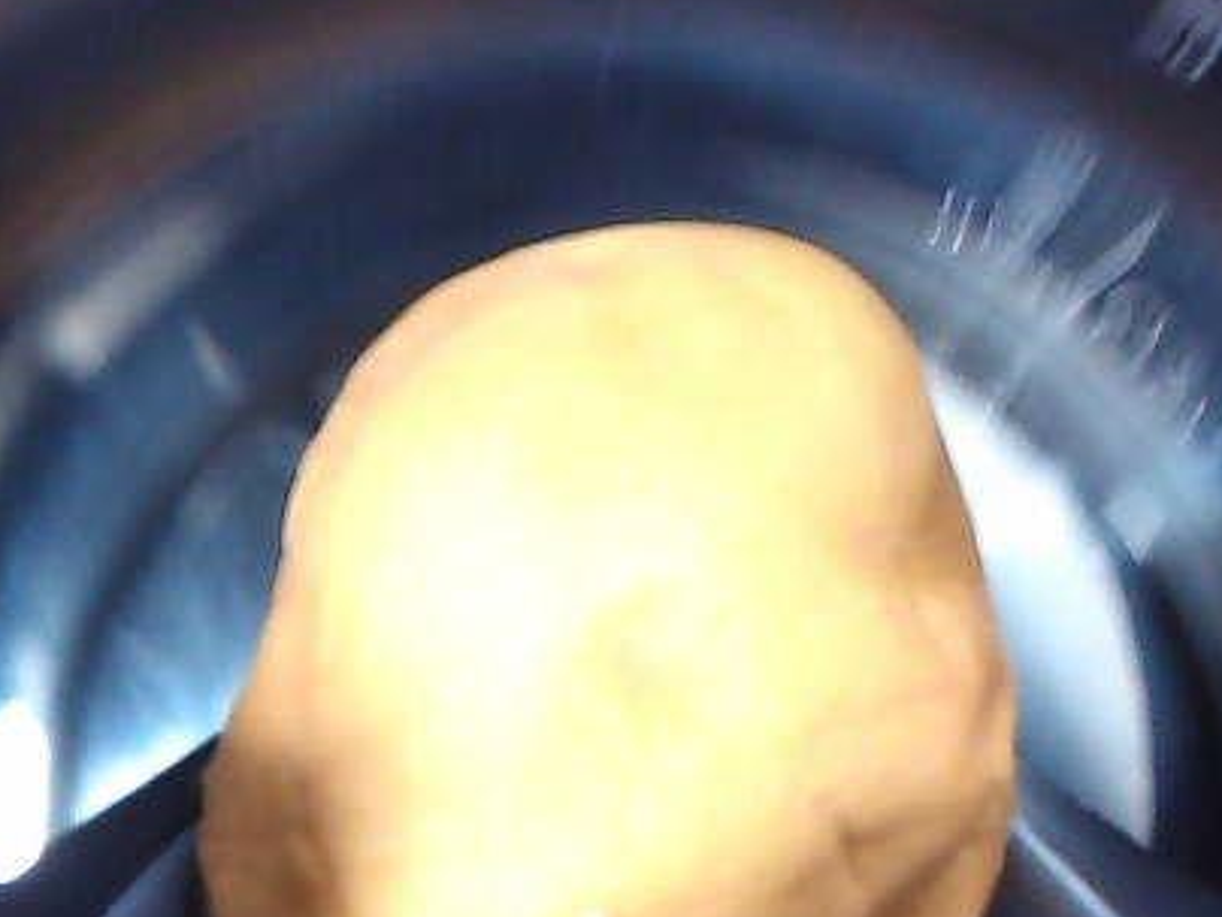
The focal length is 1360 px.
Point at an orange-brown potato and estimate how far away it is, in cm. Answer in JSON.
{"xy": [615, 676], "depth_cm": 8.9}
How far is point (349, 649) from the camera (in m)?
0.10
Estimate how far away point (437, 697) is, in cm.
9.1
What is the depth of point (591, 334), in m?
0.10
